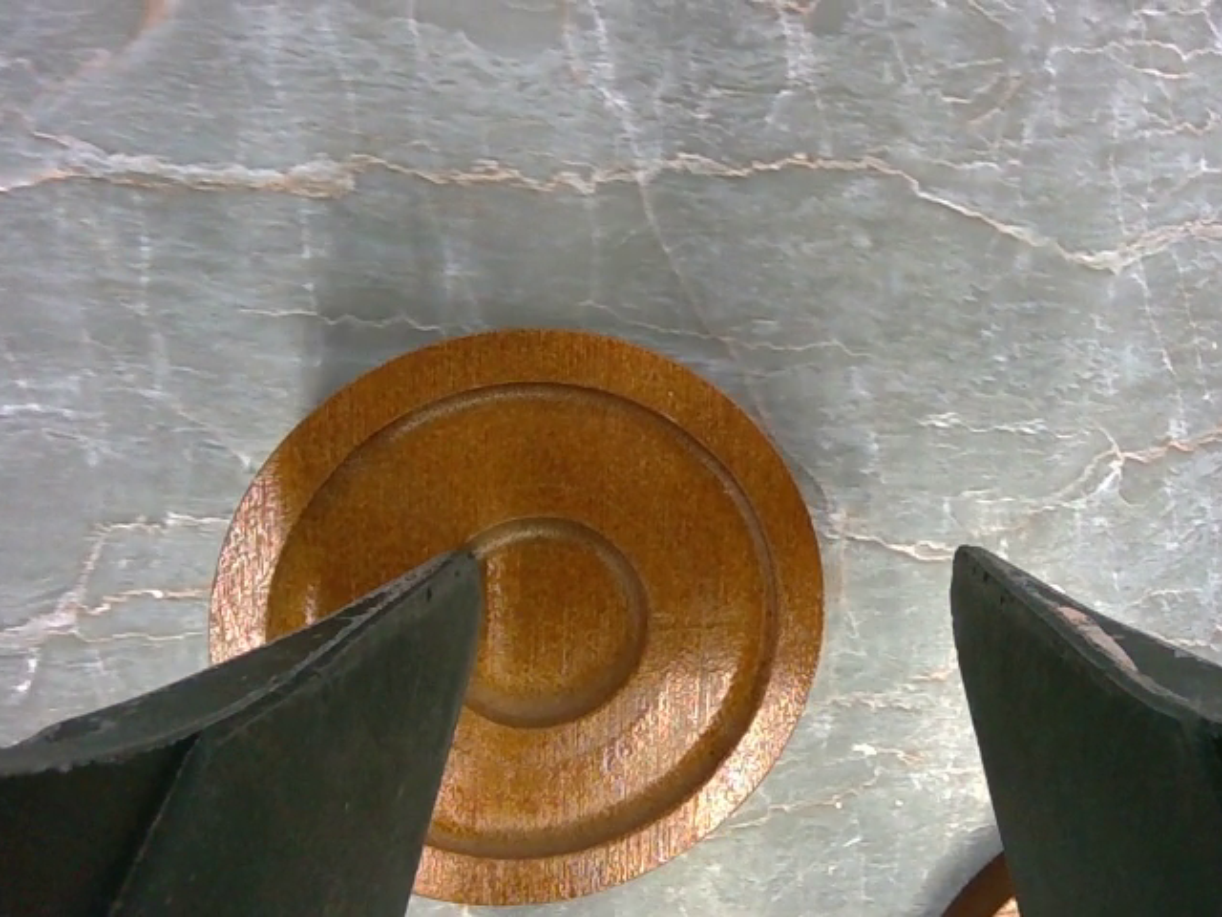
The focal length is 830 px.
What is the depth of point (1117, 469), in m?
0.189
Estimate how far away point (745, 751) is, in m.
0.163
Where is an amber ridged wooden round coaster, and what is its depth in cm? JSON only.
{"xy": [535, 447], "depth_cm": 15.0}
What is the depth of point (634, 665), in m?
0.160
